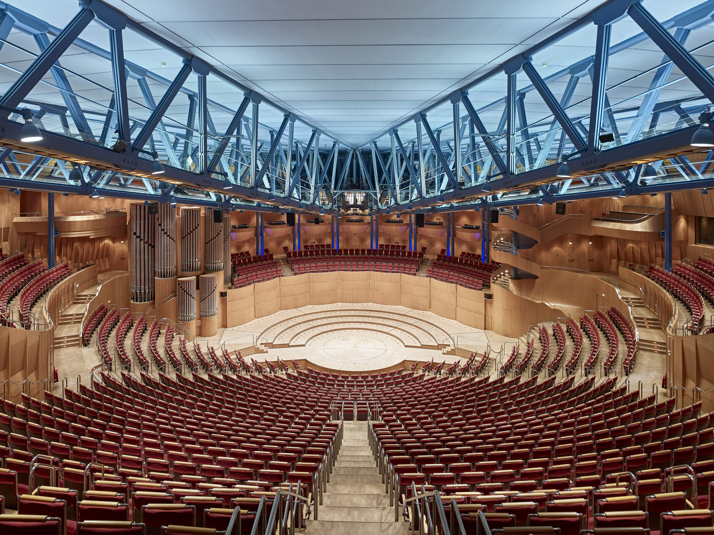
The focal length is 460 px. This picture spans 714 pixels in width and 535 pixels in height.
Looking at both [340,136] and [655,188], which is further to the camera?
[340,136]

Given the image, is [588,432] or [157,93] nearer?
[588,432]

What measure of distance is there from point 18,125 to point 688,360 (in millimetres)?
12837

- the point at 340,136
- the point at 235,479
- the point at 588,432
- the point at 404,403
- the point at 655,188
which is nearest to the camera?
the point at 235,479

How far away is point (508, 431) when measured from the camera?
27.9 feet

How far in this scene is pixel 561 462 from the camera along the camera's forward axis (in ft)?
22.3

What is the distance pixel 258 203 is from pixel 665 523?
17.9 meters

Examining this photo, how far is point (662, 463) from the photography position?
6.38 metres

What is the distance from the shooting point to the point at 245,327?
22.3 metres

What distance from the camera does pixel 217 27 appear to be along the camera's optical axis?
5.94 metres

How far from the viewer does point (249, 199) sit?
484 inches

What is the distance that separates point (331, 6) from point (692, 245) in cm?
1653

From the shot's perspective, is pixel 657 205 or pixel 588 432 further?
pixel 657 205

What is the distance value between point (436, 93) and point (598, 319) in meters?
11.7

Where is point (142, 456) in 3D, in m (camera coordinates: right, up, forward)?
(-3.25, -2.87, 6.93)

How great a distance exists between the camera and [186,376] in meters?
14.7

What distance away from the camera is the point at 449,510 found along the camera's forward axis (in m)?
4.95

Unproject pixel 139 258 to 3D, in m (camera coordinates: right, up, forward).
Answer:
(-9.19, 0.39, 19.23)

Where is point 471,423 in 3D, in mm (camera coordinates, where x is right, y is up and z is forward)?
(2382, -3244, 9484)

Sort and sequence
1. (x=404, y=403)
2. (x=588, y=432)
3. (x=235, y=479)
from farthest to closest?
1. (x=404, y=403)
2. (x=588, y=432)
3. (x=235, y=479)

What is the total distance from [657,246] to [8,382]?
2154 centimetres

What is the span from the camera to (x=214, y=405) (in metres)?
10.9

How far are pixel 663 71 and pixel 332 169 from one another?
22.4m
